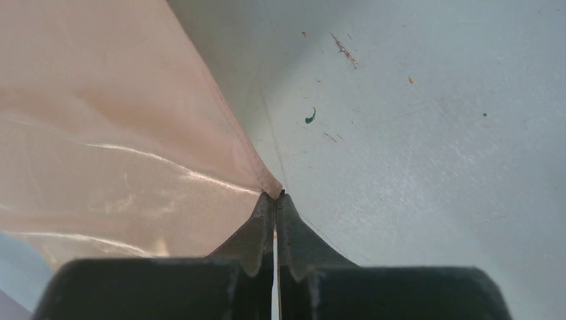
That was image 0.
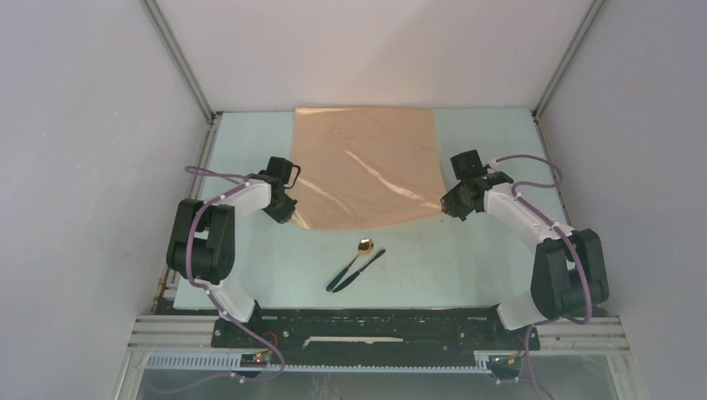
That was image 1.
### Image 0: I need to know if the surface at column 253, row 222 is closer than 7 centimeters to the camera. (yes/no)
No

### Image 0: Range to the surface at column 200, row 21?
The camera is 19.5 centimeters from the surface at column 200, row 21.

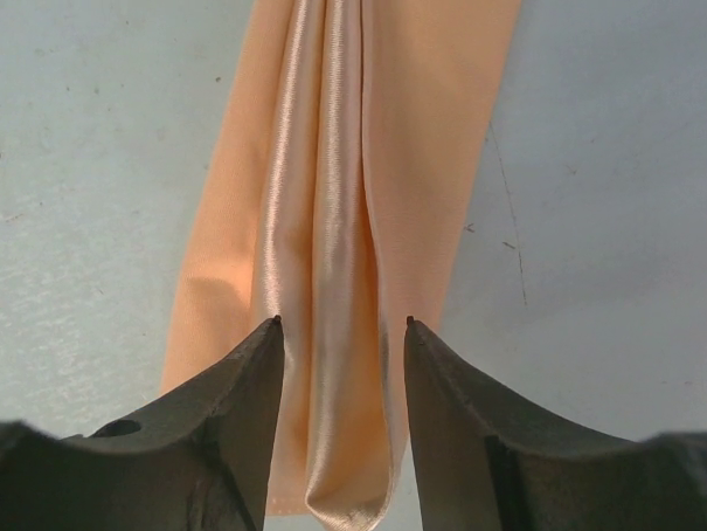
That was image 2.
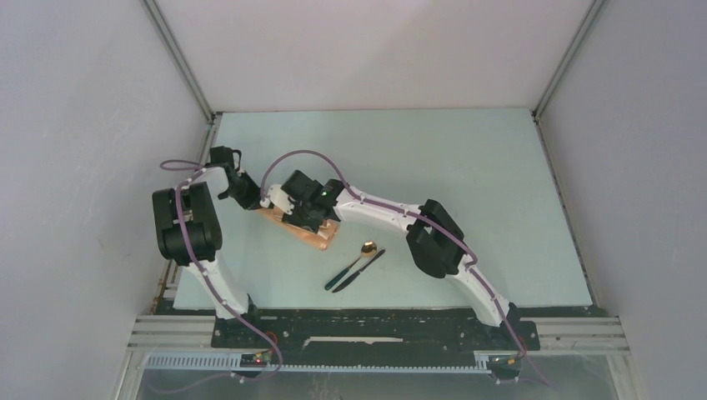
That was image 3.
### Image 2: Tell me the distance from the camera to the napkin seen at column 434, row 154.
Somewhere near 17.8 centimeters.

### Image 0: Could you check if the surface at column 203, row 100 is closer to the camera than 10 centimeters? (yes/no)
No

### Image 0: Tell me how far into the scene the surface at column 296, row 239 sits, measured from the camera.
I'd estimate 9.0 centimeters.

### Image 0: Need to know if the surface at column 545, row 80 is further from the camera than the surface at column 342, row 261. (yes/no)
Yes

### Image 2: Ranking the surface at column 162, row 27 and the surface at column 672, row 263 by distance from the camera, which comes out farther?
It would be the surface at column 672, row 263.

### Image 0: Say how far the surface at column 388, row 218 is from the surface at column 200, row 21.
I'd say 18.4 centimeters.

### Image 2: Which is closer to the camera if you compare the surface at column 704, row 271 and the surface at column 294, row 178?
It's the surface at column 294, row 178.

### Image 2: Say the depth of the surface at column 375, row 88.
It's roughly 16.4 centimeters from the lens.

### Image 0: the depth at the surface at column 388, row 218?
Maybe 22.3 centimeters.

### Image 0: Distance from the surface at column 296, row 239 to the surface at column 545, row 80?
Straight line: 15.4 centimeters.

